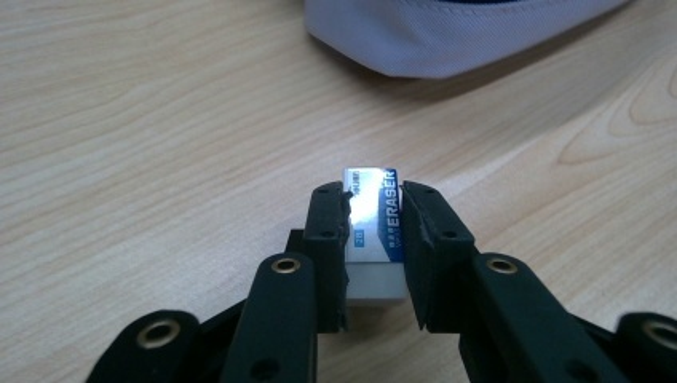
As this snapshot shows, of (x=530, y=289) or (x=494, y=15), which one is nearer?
(x=530, y=289)

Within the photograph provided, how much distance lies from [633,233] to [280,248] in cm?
12.3

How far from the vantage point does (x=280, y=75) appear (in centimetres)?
16.5

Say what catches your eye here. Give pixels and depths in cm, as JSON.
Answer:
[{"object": "white eraser", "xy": [371, 216], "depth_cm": 10.1}]

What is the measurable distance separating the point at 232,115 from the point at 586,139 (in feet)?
0.495

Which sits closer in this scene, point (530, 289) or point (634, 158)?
point (530, 289)

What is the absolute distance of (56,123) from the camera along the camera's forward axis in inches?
5.78

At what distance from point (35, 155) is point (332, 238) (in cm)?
13.7

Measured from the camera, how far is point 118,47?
176 mm

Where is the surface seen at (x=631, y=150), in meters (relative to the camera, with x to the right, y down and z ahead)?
(0.121, -0.017, 0.142)

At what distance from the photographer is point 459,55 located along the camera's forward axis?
0.126 m

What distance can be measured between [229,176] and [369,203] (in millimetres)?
60

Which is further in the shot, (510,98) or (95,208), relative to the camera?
(510,98)

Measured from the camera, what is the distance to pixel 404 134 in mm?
145

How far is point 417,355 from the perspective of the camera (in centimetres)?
10.0

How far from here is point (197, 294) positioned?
10.9 centimetres

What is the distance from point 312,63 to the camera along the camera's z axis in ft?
0.559

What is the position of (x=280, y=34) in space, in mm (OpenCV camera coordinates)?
(-31, -84, 183)
